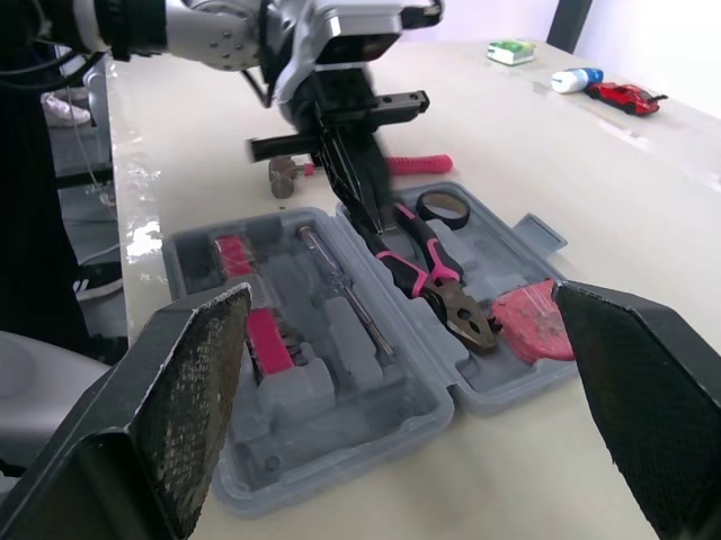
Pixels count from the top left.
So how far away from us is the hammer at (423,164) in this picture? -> 42.6 centimeters
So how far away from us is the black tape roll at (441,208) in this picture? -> 36.0 centimeters
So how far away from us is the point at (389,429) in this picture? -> 22.1 centimeters
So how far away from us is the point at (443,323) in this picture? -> 27.3 centimeters
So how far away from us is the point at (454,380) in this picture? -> 23.7 centimeters
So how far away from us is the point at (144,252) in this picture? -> 32.6 centimeters
